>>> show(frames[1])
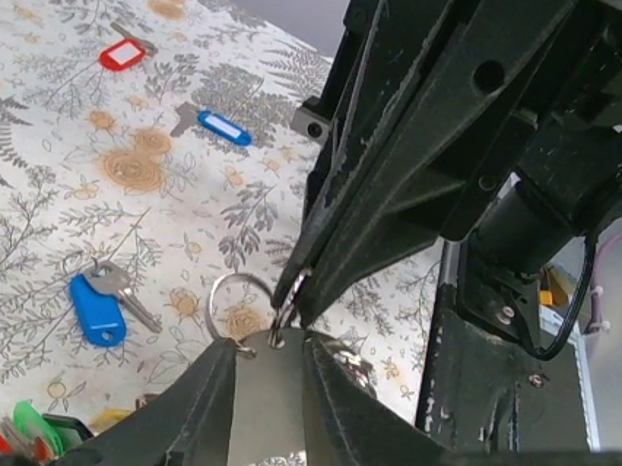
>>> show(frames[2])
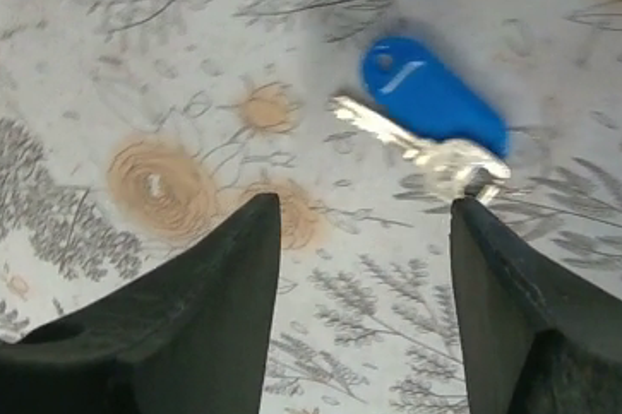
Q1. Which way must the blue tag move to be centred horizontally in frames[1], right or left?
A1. right

